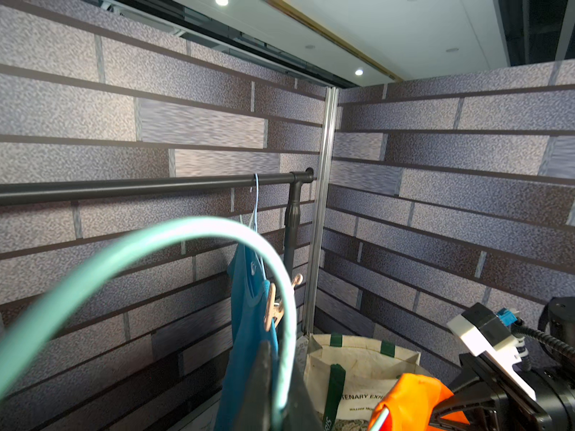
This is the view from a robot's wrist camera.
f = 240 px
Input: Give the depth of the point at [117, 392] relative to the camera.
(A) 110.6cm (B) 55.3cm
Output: (B)
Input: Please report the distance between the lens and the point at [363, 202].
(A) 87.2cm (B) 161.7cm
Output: (A)
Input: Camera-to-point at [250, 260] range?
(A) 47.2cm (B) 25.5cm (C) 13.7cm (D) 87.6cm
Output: (A)
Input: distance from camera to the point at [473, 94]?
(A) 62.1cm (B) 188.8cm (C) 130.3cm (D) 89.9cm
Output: (A)
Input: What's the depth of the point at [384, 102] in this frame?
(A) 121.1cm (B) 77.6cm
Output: (B)
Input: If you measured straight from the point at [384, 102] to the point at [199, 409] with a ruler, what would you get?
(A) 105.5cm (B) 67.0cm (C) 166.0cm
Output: (A)
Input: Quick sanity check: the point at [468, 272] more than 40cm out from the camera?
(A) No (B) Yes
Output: (B)
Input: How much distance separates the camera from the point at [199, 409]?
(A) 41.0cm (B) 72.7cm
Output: (B)
